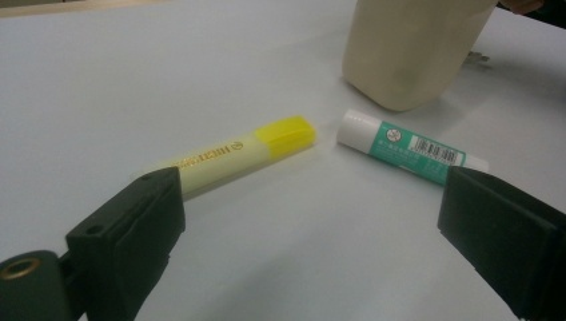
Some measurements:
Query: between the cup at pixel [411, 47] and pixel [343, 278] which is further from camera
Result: The cup at pixel [411, 47]
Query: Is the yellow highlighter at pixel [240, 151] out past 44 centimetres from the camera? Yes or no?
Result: No
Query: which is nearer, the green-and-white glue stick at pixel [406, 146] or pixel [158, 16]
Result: The green-and-white glue stick at pixel [406, 146]
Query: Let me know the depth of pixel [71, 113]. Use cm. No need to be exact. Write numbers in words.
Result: Twenty-one centimetres
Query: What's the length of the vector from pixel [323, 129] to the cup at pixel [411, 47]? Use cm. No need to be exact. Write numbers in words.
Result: Eight centimetres
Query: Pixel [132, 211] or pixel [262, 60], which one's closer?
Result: Pixel [132, 211]
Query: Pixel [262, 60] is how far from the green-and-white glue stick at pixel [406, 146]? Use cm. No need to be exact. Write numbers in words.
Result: Seventeen centimetres
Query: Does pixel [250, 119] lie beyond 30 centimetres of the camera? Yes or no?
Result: No
